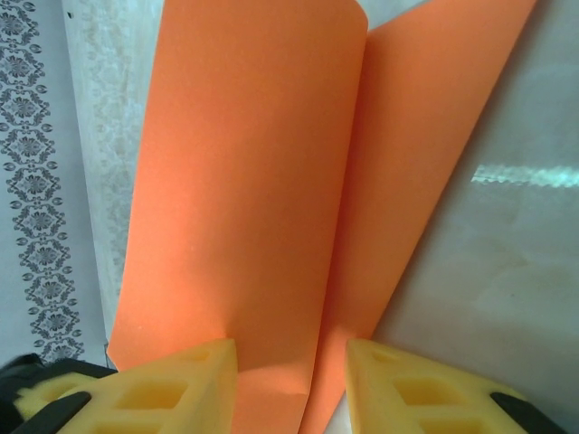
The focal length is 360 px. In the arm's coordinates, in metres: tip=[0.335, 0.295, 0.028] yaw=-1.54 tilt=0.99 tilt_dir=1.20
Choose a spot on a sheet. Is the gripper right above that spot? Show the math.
Sheet: pixel (262, 181)
Where the gripper would land: (310, 348)
Offset right in the picture ~ -0.001 m
Offset up in the picture ~ 0.046 m
Picture right, in the arm's axes = (cos(yaw), sin(yaw)) = (cos(-1.54), sin(-1.54)) = (0.031, -1.000)
Picture up, in the arm's axes = (-sin(yaw), cos(yaw)) = (1.000, 0.031)
Move = offset right * picture right + offset up * picture up = -0.001 * (0.031, -1.000) + 0.046 * (1.000, 0.031) = (0.046, 0.002) m
New position = tip + move = (0.335, 0.295) + (0.046, 0.002) = (0.381, 0.297) m
Distance to move = sqrt(0.046**2 + 0.002**2) = 0.046 m
Lined up (within 0.02 m)? 0.046 >= 0.02, so no
